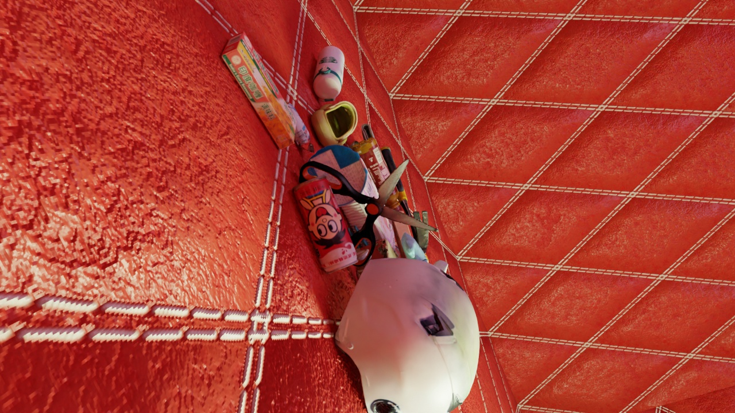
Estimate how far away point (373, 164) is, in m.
1.24
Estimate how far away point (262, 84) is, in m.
0.74
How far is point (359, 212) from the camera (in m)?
1.00
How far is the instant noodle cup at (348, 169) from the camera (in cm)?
87.8
